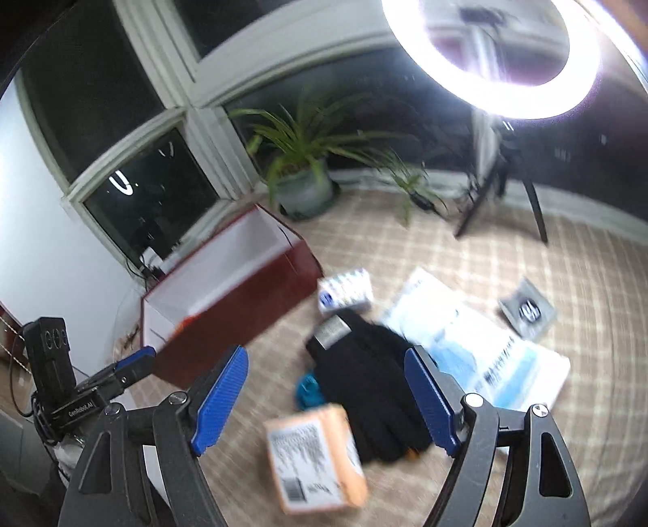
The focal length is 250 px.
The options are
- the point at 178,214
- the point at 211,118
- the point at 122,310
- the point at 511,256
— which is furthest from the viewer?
the point at 178,214

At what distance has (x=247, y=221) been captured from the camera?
456 millimetres

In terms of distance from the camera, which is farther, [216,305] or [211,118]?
[211,118]

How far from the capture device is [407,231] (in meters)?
0.42

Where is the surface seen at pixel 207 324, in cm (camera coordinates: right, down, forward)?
(-16.0, 5.9, 31.0)

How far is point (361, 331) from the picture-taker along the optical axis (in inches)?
11.75

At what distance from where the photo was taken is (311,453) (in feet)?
0.64

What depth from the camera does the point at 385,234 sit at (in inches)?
16.91

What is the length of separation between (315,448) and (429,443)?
0.368 ft

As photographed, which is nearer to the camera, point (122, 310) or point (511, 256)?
point (511, 256)

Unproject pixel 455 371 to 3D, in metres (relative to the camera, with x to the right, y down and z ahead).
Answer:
(0.142, 0.098, 0.234)

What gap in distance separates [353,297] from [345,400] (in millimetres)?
137

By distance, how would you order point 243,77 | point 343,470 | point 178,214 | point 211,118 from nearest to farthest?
point 343,470, point 243,77, point 211,118, point 178,214

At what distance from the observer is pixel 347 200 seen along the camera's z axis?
54.1 cm

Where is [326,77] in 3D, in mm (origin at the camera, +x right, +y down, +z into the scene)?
(2, -424, 392)

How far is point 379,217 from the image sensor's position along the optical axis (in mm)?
466

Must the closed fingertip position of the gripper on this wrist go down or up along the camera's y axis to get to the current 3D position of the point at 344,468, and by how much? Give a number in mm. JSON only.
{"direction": "down", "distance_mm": 132}

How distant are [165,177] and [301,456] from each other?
0.75 m

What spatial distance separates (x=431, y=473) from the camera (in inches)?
7.25

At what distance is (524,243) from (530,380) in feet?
0.78

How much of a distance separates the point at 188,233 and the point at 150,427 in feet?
2.44

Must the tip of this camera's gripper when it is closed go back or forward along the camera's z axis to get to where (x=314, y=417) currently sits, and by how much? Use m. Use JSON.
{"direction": "forward", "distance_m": 0.086}

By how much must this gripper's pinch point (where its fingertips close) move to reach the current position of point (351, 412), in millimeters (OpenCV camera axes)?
(27, 103, 111)

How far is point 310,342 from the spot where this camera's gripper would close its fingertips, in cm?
18.6

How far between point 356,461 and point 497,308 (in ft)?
0.83

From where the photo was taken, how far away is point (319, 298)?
0.35 meters

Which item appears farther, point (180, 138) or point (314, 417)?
point (180, 138)
